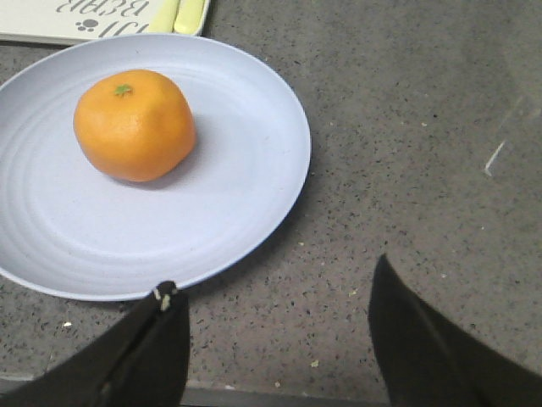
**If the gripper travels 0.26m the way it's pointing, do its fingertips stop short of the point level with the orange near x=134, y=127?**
no

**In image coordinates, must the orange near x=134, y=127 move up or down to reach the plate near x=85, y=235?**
down

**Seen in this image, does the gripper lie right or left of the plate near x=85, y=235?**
right

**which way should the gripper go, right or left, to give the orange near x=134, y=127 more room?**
right

